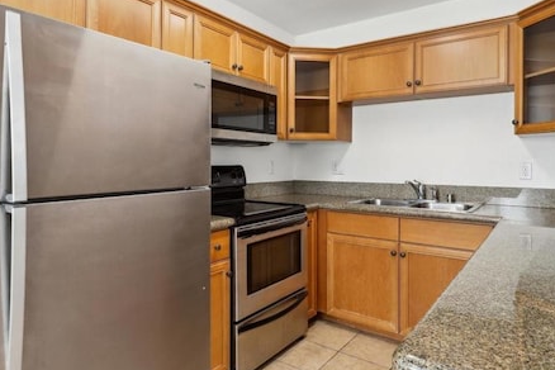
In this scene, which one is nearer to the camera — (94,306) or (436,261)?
(94,306)

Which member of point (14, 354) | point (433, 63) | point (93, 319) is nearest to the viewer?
point (14, 354)

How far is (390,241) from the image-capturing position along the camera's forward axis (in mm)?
2587

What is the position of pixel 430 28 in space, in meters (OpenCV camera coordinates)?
(1.15, -1.19, 2.92)

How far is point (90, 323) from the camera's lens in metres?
1.26

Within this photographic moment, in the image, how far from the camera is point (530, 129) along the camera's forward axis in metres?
2.32

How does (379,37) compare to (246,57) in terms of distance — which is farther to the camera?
(379,37)

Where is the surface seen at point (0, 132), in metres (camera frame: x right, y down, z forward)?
(-0.78, -0.15, 1.03)

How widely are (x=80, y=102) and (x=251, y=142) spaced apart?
158 centimetres

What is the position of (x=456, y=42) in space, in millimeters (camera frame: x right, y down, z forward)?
(1197, -962, 2608)

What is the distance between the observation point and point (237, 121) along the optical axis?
7.59 ft

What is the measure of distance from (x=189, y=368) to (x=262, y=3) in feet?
8.11

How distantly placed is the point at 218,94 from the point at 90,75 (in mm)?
975

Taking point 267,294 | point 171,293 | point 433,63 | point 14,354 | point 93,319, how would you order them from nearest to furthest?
point 14,354 < point 93,319 < point 171,293 < point 267,294 < point 433,63

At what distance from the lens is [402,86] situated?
111 inches

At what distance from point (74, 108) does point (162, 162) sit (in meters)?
0.39

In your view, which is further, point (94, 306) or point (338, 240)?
point (338, 240)

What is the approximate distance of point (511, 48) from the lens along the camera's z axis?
96.2 inches

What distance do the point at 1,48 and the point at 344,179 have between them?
275 centimetres

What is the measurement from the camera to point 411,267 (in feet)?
8.31

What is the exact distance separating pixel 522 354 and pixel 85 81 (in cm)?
129

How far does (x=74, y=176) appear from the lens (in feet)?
3.91

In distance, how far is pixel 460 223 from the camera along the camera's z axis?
91.7 inches
